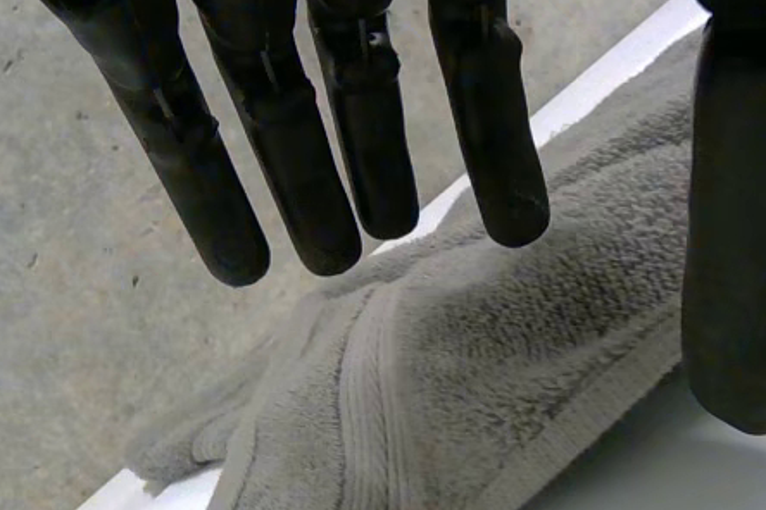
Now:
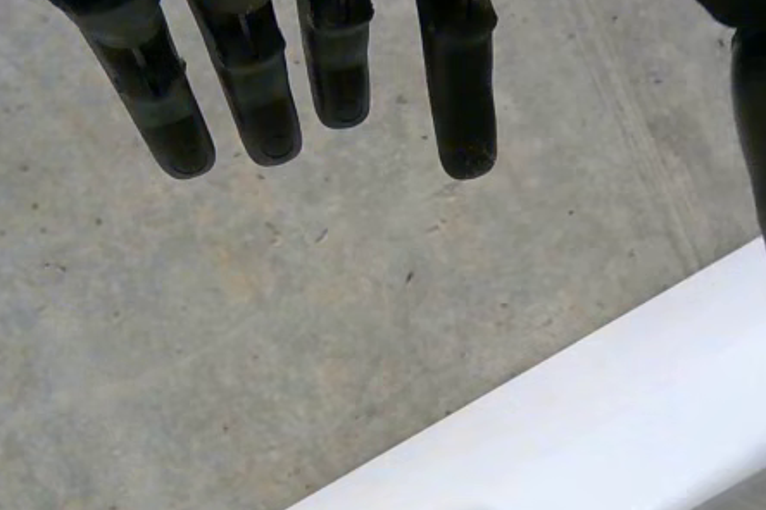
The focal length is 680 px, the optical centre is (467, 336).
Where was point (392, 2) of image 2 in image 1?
[46, 21]
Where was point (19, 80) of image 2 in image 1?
out of view
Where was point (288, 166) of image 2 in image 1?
out of view
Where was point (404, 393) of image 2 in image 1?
[158, 387]
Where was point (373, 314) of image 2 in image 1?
[107, 322]
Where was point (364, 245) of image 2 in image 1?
[81, 260]
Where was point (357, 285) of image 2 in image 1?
[84, 298]
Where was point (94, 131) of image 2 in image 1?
out of view
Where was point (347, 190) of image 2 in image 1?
[48, 212]
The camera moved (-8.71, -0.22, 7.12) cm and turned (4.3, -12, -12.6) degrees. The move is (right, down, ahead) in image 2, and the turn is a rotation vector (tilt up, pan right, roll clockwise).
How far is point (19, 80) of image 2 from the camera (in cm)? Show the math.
Match in image 1: out of view, so can't triangulate
Depth ≈ 40.1 cm
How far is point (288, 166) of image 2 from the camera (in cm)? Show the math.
Match in image 1: out of view, so can't triangulate
Depth ≈ 44.6 cm
